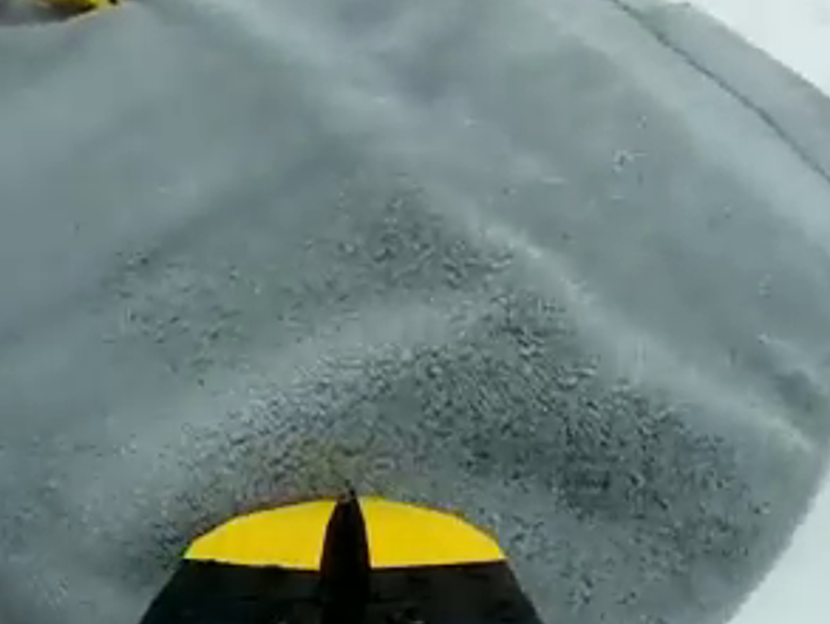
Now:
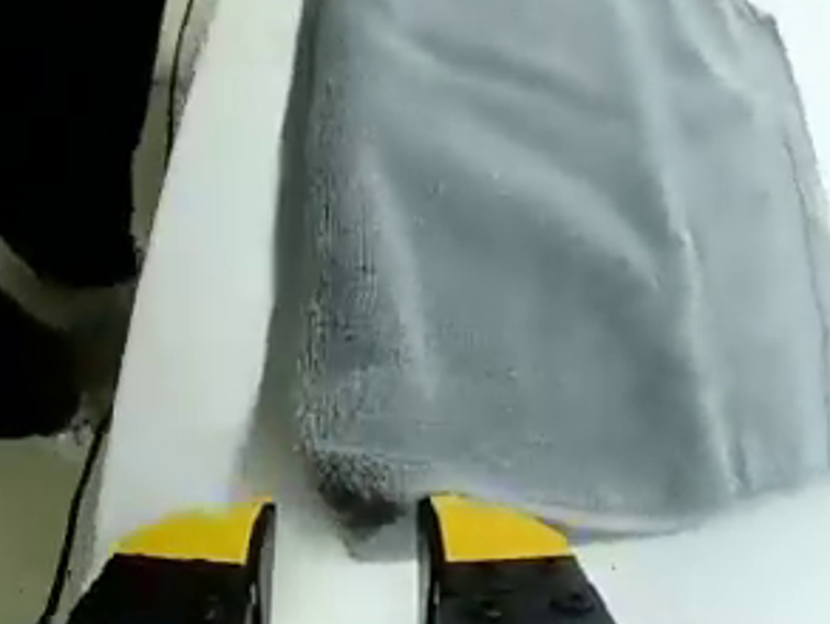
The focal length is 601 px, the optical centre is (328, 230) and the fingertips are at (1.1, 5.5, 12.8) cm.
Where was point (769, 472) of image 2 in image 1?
out of view
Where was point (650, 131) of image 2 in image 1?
[371, 140]
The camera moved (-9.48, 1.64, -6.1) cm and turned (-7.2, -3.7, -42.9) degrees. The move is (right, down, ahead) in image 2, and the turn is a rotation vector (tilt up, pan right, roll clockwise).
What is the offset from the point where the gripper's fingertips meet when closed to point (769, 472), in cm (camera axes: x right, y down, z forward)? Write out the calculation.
In image 1: out of view, so can't triangulate
Depth by eye ≈ 20.1 cm
Right of the camera ≈ 19.9 cm
Down from the camera ≈ 10.9 cm
Offset = (right, down, depth) − fingertips = (19.9, 10.9, 20.1) − (1.1, 5.5, 12.8) = (18.8, 5.4, 7.3) cm
Between the fingers? no
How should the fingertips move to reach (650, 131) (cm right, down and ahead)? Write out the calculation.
In image 1: (371, 140)
Lens distortion: too large to triangulate
Depth by eye ≈ 23.6 cm
Right of the camera ≈ 14.2 cm
Down from the camera ≈ -4.4 cm
Offset = (right, down, depth) − fingertips = (14.2, -4.4, 23.6) − (1.1, 5.5, 12.8) = (13.1, -9.9, 10.8) cm
Between the fingers? no
